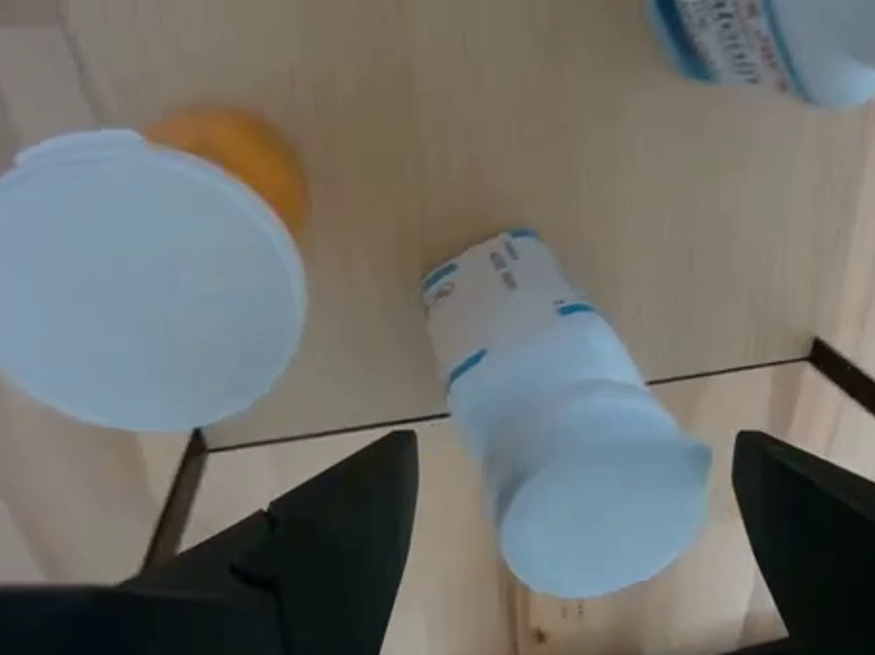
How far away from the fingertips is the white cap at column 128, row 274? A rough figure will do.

76mm.

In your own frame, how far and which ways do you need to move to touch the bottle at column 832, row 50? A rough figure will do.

Right by 37mm / up by 66mm / forward by 9mm.

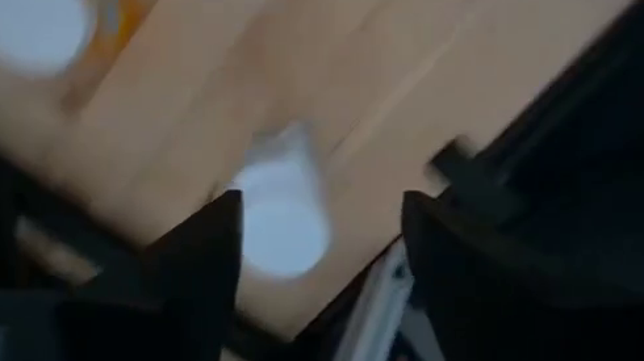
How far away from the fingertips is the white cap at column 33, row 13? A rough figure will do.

160mm.

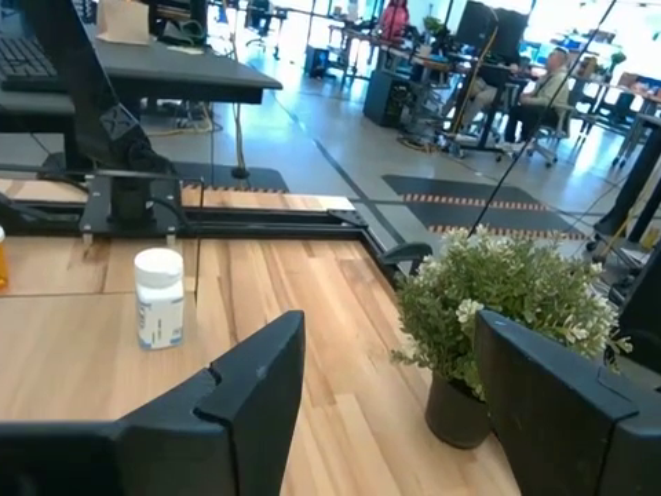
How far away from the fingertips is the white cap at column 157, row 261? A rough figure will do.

341mm.

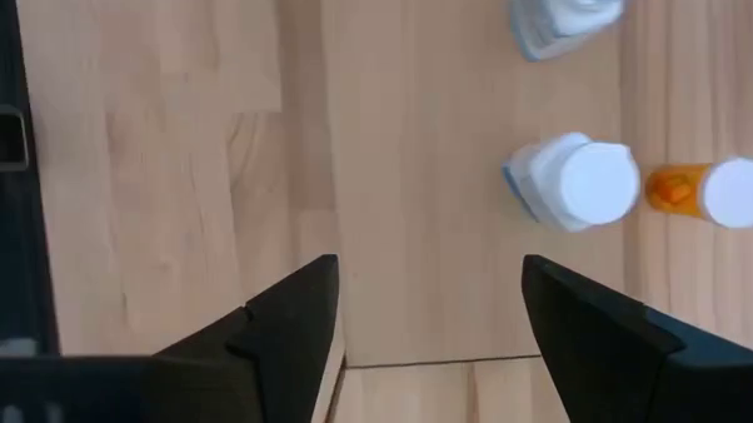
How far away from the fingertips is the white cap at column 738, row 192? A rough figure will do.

255mm.

